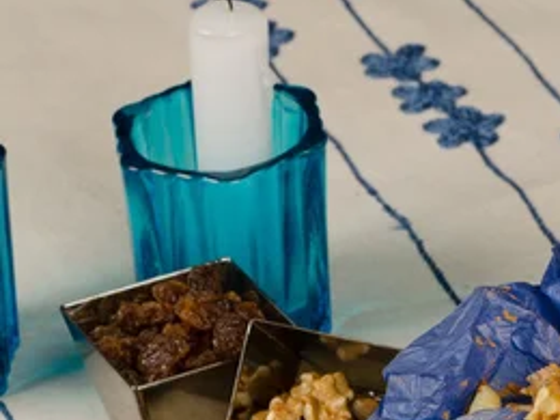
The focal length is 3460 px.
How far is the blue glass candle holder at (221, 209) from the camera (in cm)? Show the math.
Endpoints: (298, 86), (300, 326)
Real span ≈ 7.5 cm
Span in the image = √((300 − 298)² + (326 − 86)²) = 240 px
Distance from the camera = focal length × real span / span in the image = 3460 × 7.5 / 240 = 108.1 cm
